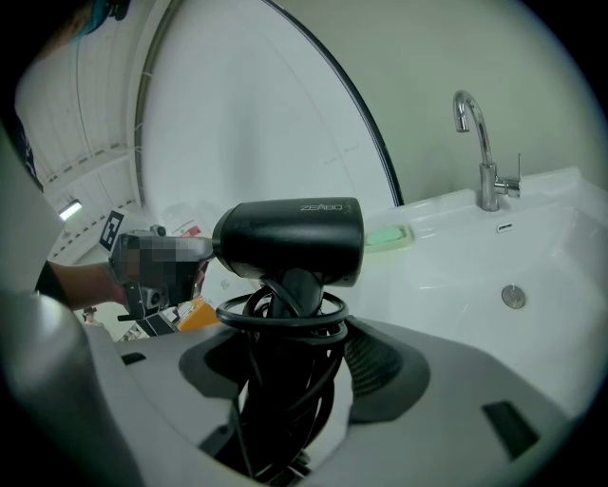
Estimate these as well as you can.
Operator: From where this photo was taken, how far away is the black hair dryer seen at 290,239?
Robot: roughly 10.2 centimetres
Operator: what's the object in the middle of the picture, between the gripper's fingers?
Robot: a black hair dryer
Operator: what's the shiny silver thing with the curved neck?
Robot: it's a chrome faucet.
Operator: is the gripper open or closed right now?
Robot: closed around something
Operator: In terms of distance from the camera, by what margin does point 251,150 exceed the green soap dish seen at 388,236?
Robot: roughly 14.6 centimetres
